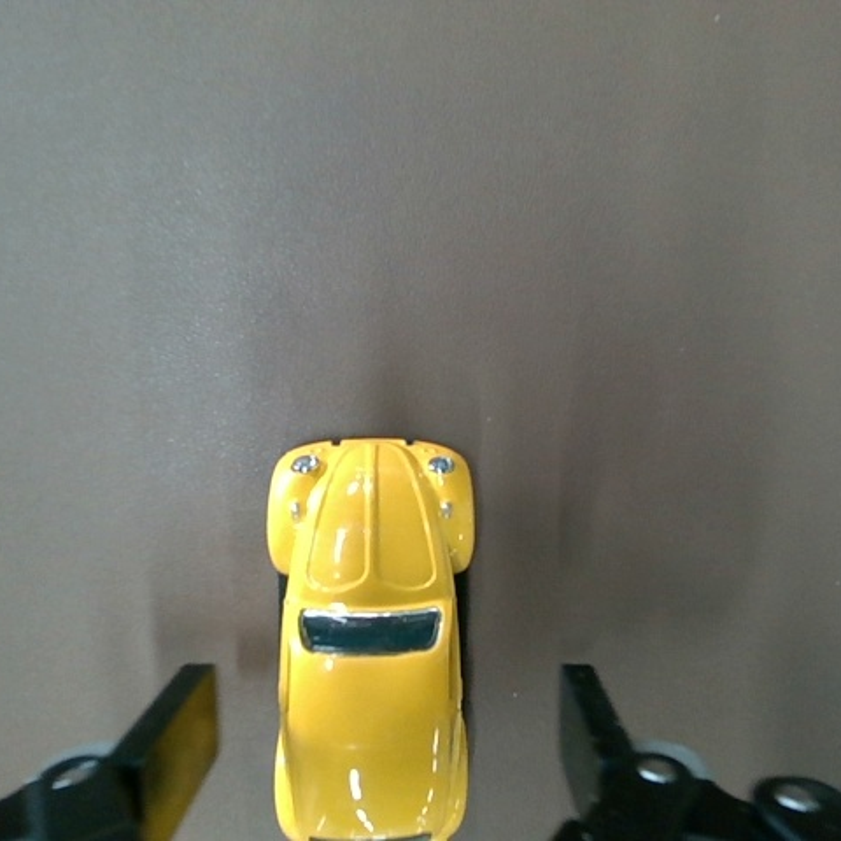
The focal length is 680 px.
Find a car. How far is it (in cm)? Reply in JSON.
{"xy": [374, 650], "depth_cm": 14.2}
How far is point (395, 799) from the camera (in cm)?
14.3
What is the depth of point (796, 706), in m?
0.18
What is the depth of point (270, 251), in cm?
16.4
